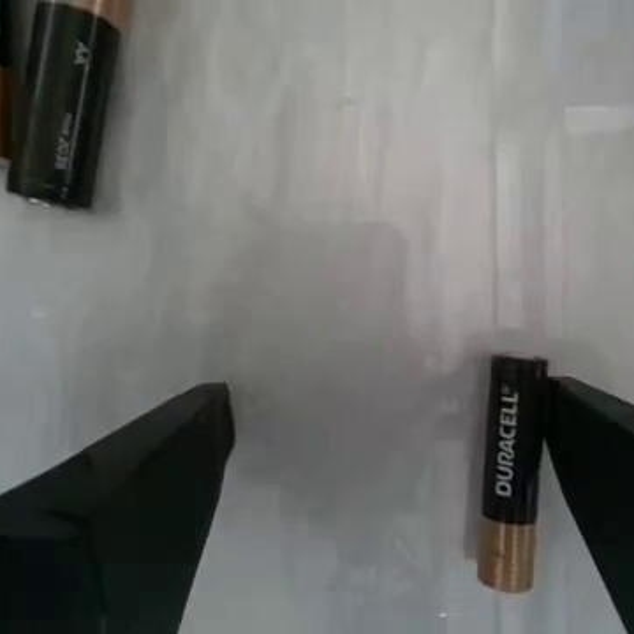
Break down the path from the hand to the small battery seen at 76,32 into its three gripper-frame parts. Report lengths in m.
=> The move is 0.053 m to the left, 0.066 m up and 0.008 m forward.
